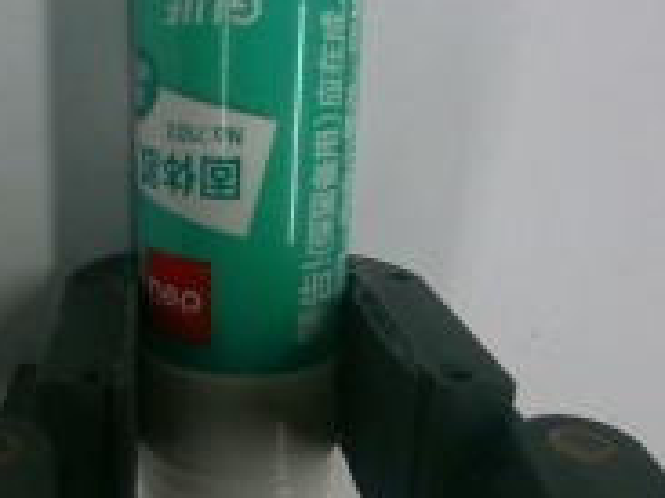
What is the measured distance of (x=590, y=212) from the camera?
150mm

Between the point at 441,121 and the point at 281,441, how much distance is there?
0.209 feet

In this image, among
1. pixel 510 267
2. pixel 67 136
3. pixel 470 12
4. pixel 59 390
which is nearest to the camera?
pixel 59 390

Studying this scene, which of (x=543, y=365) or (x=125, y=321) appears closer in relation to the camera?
(x=125, y=321)

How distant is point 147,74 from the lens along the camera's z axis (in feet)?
0.236

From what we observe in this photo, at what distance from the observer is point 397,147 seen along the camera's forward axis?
121 millimetres

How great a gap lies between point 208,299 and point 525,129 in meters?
0.078

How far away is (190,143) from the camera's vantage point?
7.1 cm

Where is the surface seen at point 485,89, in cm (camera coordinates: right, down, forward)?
(2.2, -2.4, 12.8)

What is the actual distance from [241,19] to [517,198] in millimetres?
81

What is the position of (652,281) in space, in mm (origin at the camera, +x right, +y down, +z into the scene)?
(59, 6, 166)

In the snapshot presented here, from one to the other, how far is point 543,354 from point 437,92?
0.187 ft

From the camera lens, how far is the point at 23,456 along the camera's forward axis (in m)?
0.058

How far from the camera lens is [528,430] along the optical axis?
7.0 centimetres

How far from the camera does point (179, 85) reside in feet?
0.230

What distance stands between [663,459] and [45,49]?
15.9 centimetres

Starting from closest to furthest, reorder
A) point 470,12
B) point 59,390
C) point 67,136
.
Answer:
point 59,390, point 67,136, point 470,12

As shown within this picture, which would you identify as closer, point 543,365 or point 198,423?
point 198,423

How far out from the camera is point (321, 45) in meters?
0.071

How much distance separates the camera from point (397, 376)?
2.86 inches

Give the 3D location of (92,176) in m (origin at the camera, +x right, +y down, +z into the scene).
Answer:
(-0.029, -0.009, 0.094)

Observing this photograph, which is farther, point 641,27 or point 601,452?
point 641,27

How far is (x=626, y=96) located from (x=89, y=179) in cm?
9.6
